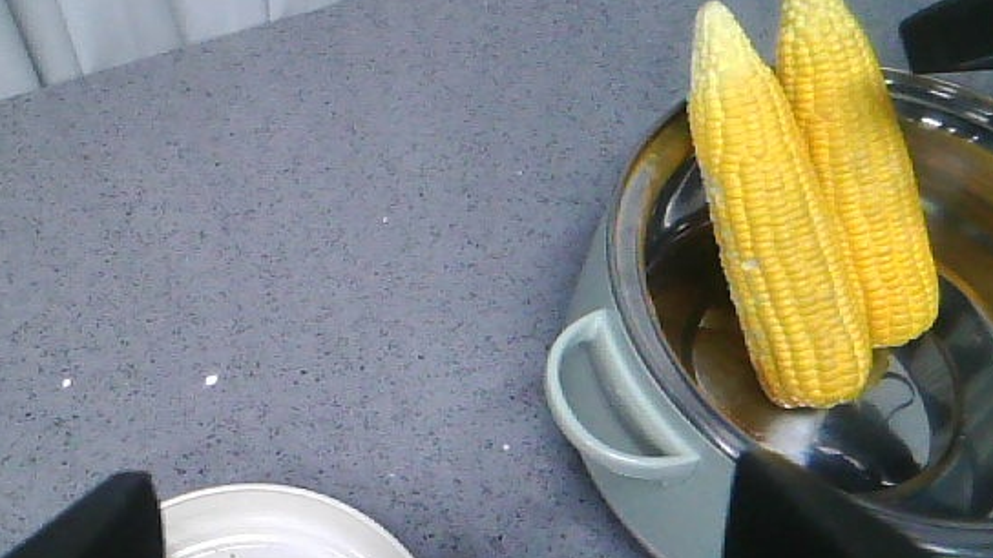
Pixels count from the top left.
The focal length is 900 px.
**Question:** Forward distance along the approach axis, fingertips to the pot in inches?
**Answer:** 8.0 inches

**Question:** What move do the gripper fingers need, in their own frame, to reach the corn located at 825,61 in inches?
**Answer:** Right 6.8 inches, then up 0.8 inches, then forward 11.7 inches

**Question:** is the gripper right of the pot
**Answer:** No

